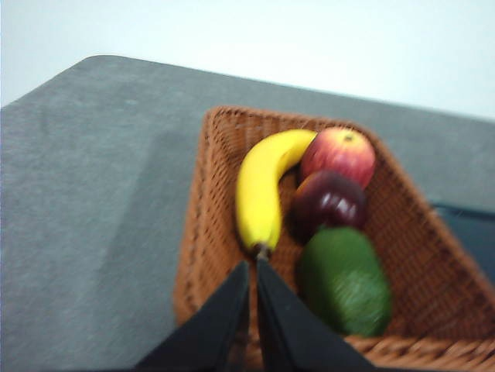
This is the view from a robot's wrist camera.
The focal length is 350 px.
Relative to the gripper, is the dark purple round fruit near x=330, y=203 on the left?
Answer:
No
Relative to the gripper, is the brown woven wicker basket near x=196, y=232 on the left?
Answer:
Yes
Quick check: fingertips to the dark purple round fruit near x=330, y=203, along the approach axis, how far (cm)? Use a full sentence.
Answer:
The axial distance from the jaws to the dark purple round fruit near x=330, y=203 is 14.9 cm.
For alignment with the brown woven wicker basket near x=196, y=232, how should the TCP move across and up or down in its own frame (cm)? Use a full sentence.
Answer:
The in-plane displacement from the gripper axis to the brown woven wicker basket near x=196, y=232 amounts to 3.7 cm to the left and 3.3 cm down.
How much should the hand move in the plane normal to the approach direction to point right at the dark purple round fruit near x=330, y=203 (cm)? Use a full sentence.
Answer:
The sideways and vertical offset from the gripper's axis to the dark purple round fruit near x=330, y=203 is 6.0 cm to the right and 3.8 cm down.
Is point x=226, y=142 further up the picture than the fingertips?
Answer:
Yes.
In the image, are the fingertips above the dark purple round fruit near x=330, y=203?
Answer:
No.
